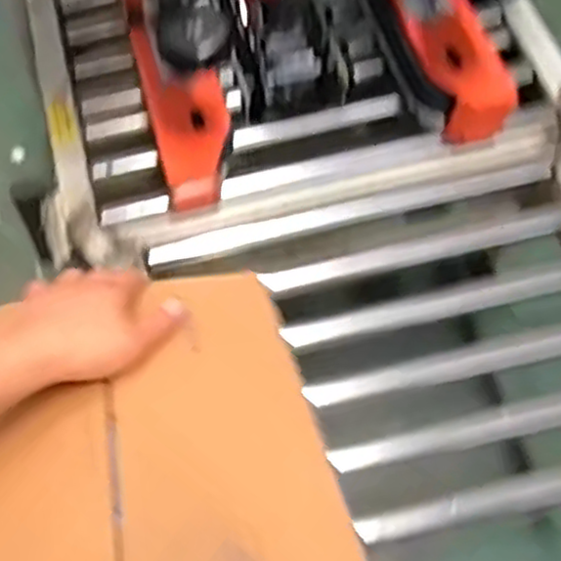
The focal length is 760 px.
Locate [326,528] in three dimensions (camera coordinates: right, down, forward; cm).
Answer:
(2.2, 12.8, 40.1)

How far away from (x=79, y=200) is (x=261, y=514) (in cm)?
63.1

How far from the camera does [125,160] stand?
98.6 cm

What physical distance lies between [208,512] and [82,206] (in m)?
0.617

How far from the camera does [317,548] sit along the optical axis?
39.0 centimetres

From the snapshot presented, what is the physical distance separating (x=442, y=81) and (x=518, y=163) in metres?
0.140

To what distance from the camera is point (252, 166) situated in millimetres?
961

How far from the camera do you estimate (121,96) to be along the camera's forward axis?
104.5 cm

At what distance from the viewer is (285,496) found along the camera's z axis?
0.411 meters

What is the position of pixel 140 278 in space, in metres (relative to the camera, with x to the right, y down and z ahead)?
(-0.104, -0.002, 0.548)

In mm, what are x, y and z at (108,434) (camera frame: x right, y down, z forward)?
(-101, 90, 434)

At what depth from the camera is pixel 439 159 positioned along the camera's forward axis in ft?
3.255

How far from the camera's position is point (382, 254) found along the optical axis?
0.927 metres

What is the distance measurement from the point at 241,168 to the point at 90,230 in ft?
0.678

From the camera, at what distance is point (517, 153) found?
0.995m

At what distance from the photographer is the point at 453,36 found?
953 mm
